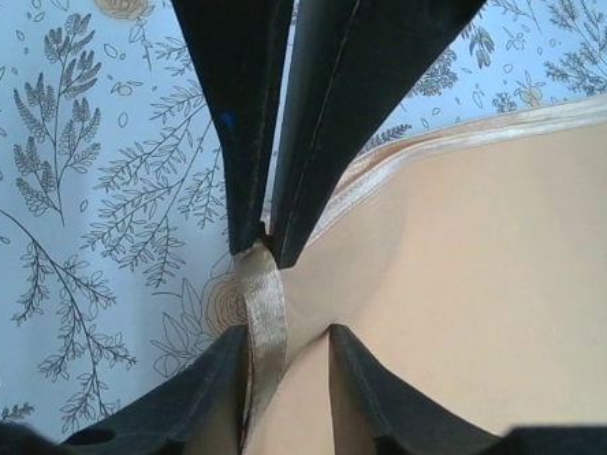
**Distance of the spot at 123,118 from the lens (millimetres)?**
That's 251 mm.

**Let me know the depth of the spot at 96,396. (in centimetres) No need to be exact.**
The camera is 20 cm from the spot at 96,396.

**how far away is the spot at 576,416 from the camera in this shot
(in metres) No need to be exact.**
About 0.25 m from the camera.

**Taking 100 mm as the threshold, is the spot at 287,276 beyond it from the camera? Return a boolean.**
True

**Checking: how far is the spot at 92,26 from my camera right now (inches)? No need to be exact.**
The spot at 92,26 sits about 11 in away.

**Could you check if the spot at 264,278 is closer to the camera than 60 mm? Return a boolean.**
False

